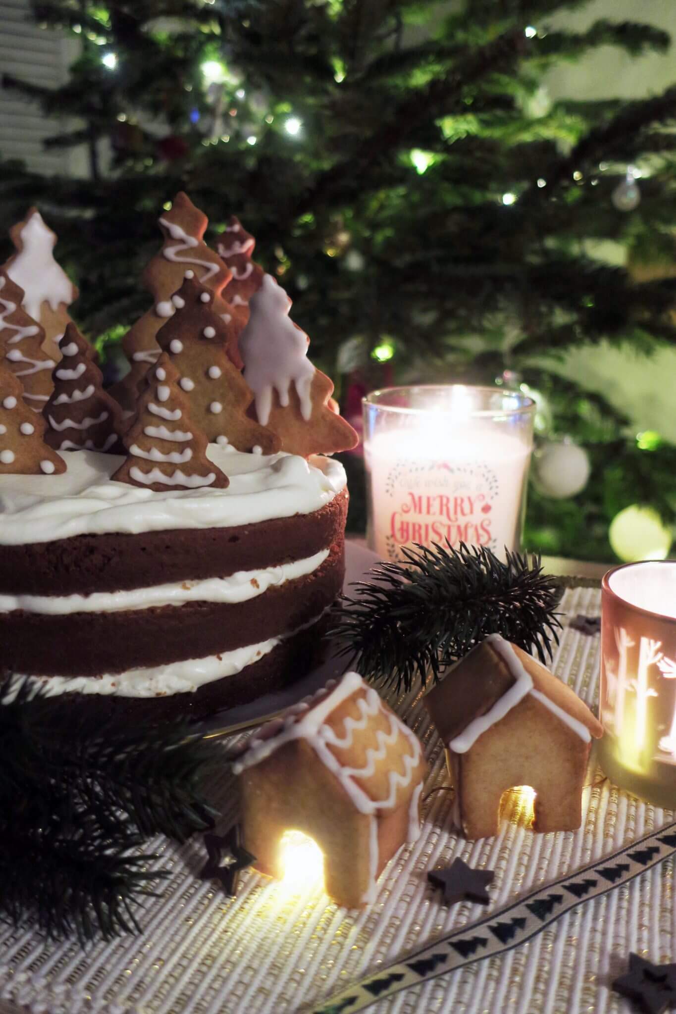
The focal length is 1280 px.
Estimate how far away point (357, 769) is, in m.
0.412
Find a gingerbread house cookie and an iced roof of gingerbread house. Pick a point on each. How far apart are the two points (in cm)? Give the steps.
Gingerbread house cookie: at (334, 786), depth ≈ 40.5 cm
Iced roof of gingerbread house: at (349, 743), depth ≈ 41.5 cm
Difference in the image plane ≈ 1.3 cm
Depth difference = 41.5 - 40.5 = 1.0 cm
Straight-line distance = √(difference in the image plane² + depth difference²) = √(1.3² + 1.0²) = 1.6 cm
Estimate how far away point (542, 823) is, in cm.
44.9
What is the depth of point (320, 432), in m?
0.577
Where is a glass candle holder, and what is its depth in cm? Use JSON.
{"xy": [445, 468], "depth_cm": 59.3}
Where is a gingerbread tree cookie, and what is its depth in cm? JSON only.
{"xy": [165, 284], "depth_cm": 58.8}
